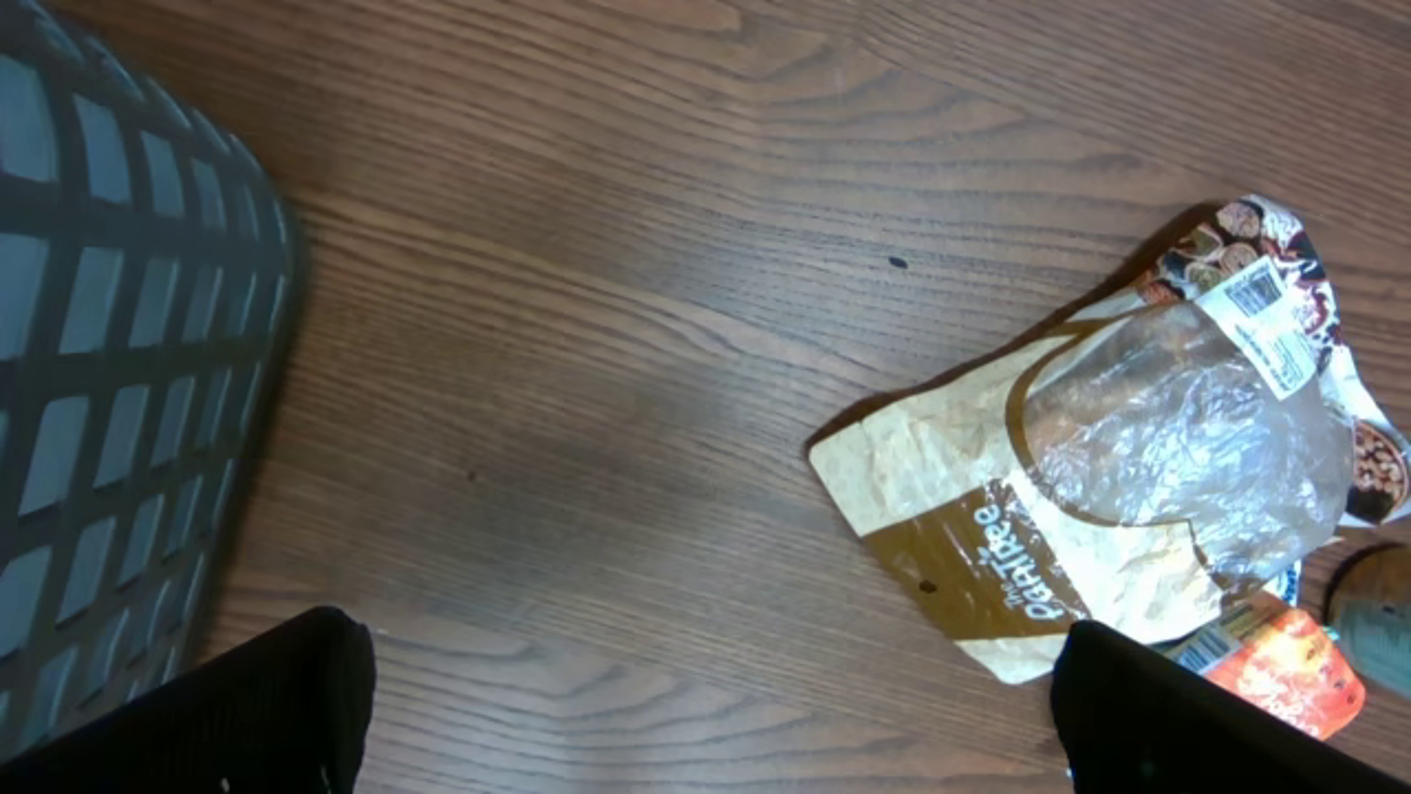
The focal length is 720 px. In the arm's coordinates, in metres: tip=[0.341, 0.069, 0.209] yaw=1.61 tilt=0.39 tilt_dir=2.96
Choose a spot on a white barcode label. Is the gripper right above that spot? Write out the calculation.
White barcode label: at (1251, 307)
Where the gripper would land: (660, 436)
Offset right in the picture ≈ 0.231 m
Offset up in the picture ≈ 0.058 m
Picture right, in the arm's axes = (cos(yaw), sin(yaw)) = (cos(1.61), sin(1.61)) = (-0.039, 0.999)
Picture up, in the arm's axes = (-sin(yaw), cos(yaw)) = (-0.999, -0.039)
Move = offset right × picture right + offset up × picture up = 0.231 × (-0.039, 0.999) + 0.058 × (-0.999, -0.039) = (-0.067, 0.229) m
New position = tip + move = (0.341, 0.069) + (-0.067, 0.229) = (0.274, 0.298) m
Length of the move = √((-0.067)² + 0.229²) = 0.239 m
Lined up (within 0.02 m)? 0.239 ≥ 0.02, so no
